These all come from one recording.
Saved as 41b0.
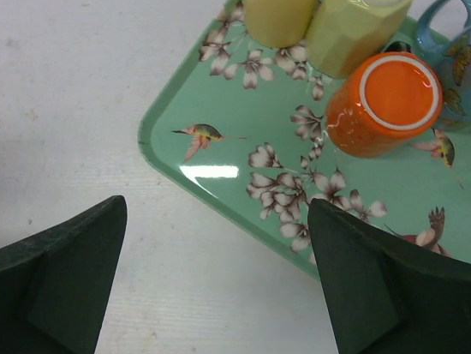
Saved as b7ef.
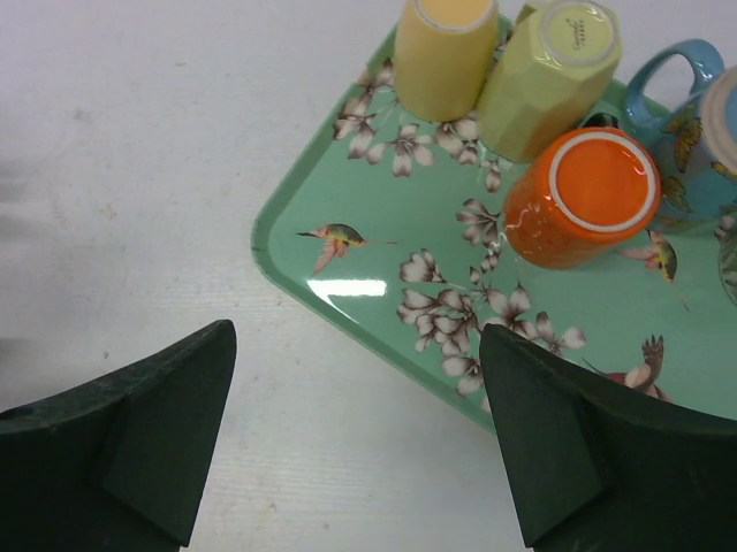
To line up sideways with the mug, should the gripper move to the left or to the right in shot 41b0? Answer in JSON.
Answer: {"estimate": "right"}
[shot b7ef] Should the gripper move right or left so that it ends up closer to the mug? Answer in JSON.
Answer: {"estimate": "right"}
